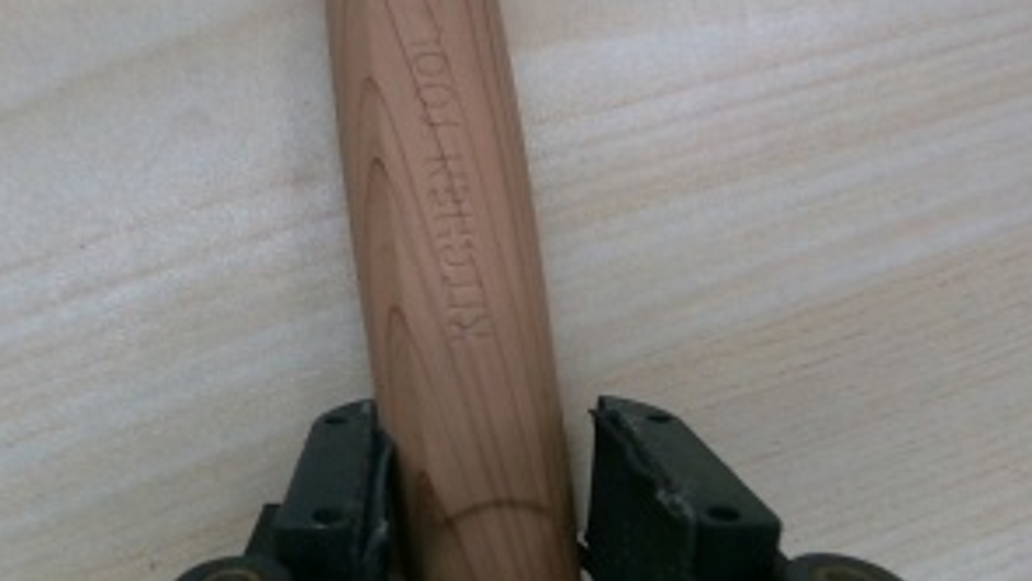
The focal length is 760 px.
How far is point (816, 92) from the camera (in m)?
0.119
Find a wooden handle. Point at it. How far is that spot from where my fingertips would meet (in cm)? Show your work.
Where the fingertips would meet: at (495, 456), depth ≈ 11.4 cm
Wooden handle: at (421, 75), depth ≈ 8.8 cm
Ahead = object depth - fingertip depth = 8.8 - 11.4 = -2.6 cm
Right of the fingertips ≈ -1.1 cm
Down from the fingertips ≈ -4.6 cm
Total distance = √(ahead² + right² + down²) = √((-2.6)² + (-1.1)² + (-4.6)²) = 5.4 cm
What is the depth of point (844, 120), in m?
0.120
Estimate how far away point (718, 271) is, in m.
0.119
